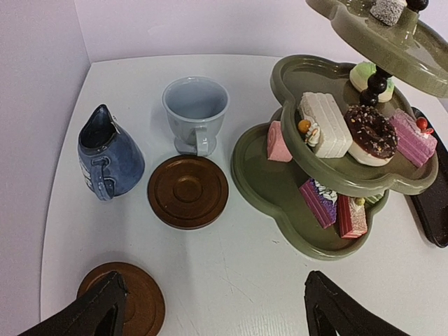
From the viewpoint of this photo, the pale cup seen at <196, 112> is 13.7 inches away.
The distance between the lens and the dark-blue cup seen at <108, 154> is 10.3 inches.
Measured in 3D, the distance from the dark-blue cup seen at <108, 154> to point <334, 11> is 10.7 inches.
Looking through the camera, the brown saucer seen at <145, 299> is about 9.3 inches away.
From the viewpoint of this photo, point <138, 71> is 18.3 inches away.
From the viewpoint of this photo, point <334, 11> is 5.6 inches away.
